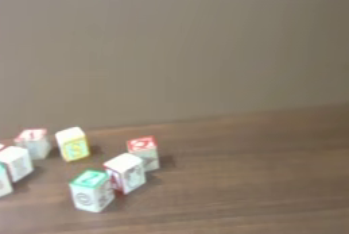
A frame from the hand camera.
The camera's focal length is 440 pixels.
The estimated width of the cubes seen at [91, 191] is 0.040 metres.
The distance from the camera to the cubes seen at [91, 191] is 0.430 metres.
